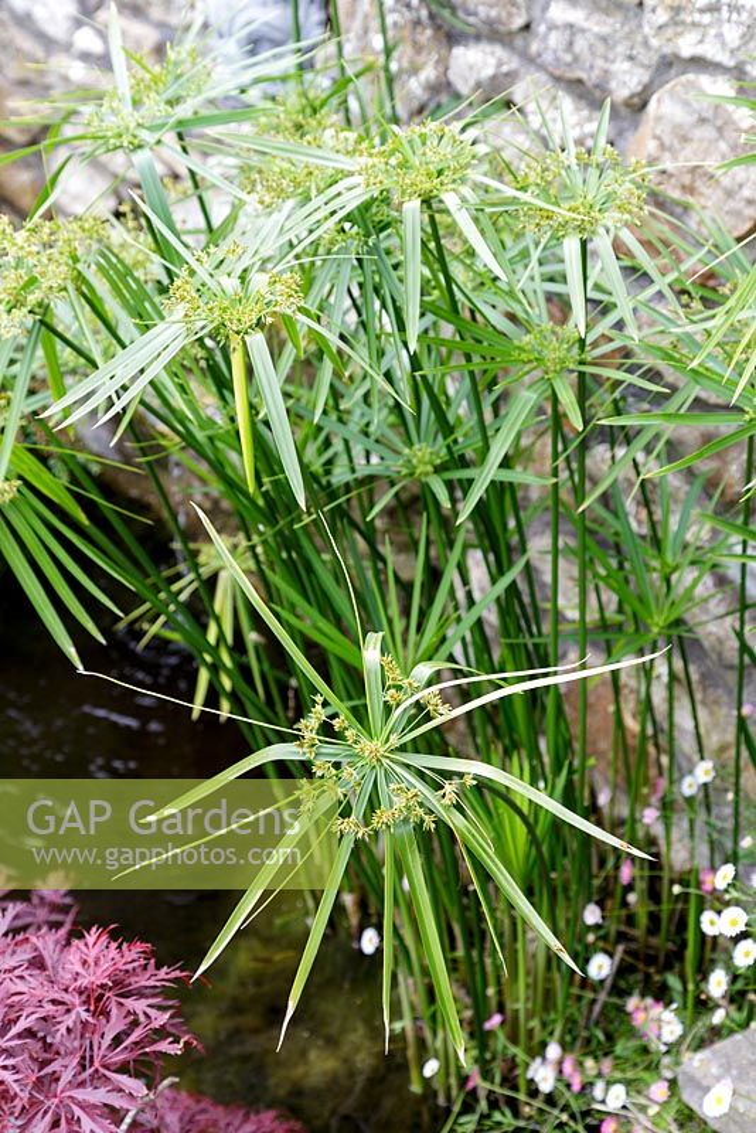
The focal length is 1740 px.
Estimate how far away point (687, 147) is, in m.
1.55
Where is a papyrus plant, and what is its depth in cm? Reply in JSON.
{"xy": [394, 793], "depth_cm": 110.2}
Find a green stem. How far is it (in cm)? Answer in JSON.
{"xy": [585, 541], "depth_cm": 139.6}
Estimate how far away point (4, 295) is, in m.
1.25
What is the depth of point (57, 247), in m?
1.29
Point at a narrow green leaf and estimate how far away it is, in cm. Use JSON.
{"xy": [276, 414], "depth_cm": 113.4}
